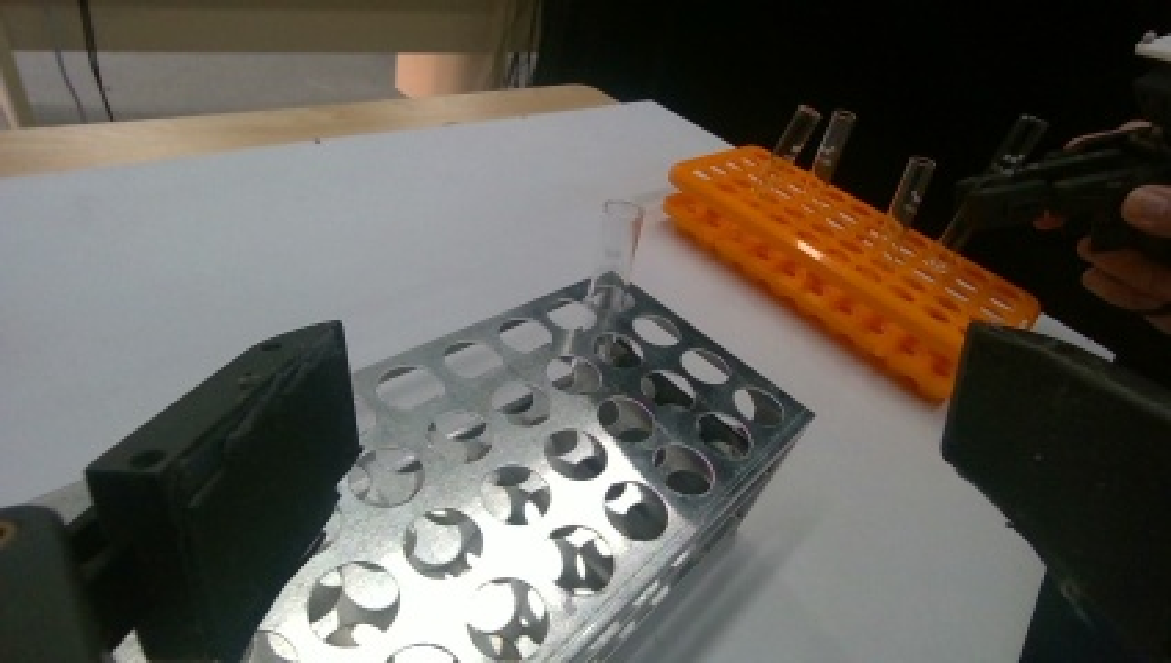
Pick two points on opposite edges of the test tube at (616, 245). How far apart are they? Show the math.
Actual size ~ 4.3 cm
Edge pixels: (605, 308), (624, 202)
Size in pixels = sqrt((624 - 605)**2 + (308 - 202)**2) = 108 px
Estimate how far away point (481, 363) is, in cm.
20.0
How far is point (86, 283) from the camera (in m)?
0.278
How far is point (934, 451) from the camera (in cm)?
33.2
